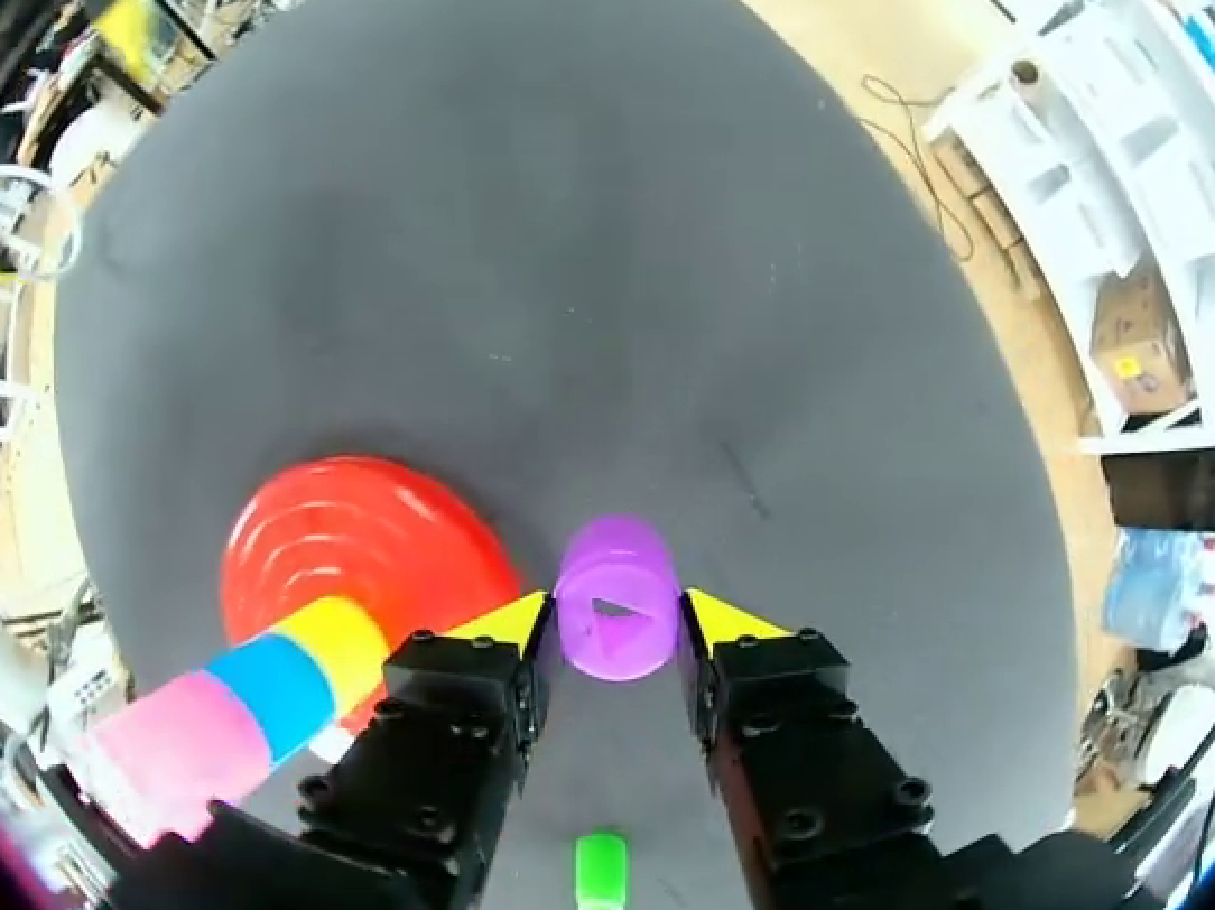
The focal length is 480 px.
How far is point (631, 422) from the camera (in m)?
0.21
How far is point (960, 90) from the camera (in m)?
0.83
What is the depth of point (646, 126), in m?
0.22
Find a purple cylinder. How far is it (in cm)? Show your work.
Location: (615, 597)
Edges: (554, 599), (680, 599)
Apparent span = 680 - 554 = 126 px
Physical span ≈ 3.0 cm
Distance = focal length * physical span / apparent span = 480 * 3.0 / 126 = 11.4 cm
